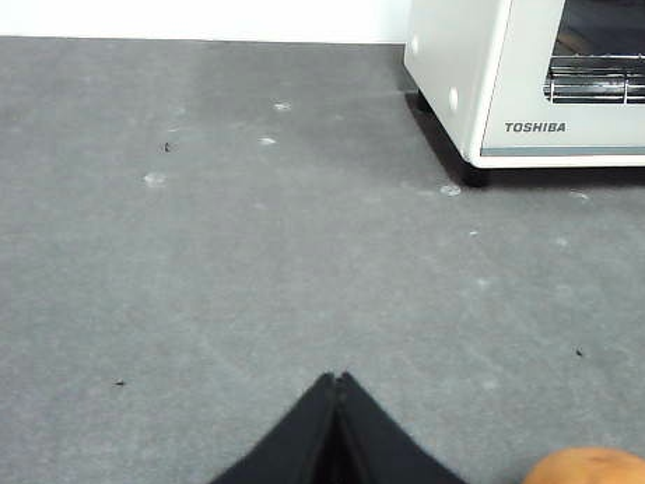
Input: distance from pixel column 128, row 116 to pixel column 284, row 466 (cm)?
Output: Approx. 48.8 cm.
Input: depth of pixel column 284, row 466
Report lengths in cm.
Output: Approx. 9.0 cm.
Input: Next: the oven at column 605, row 48 or pixel column 128, row 116, which is closer to the camera?
Output: The oven at column 605, row 48.
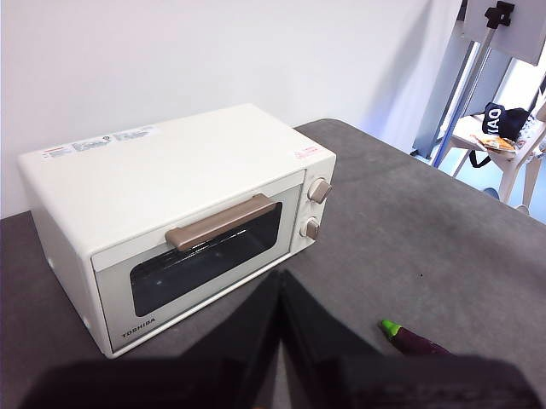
Input: distance from the eggplant at column 411, row 340 to the oven at column 180, row 214 (cm)?
Output: Approx. 35.7 cm.
Input: depth of pixel column 402, row 79
Report lengths in cm.
Output: Approx. 140.1 cm.
Input: Next: the oven at column 180, row 214 or pixel column 478, row 55, which is closer to the camera?
Output: The oven at column 180, row 214.
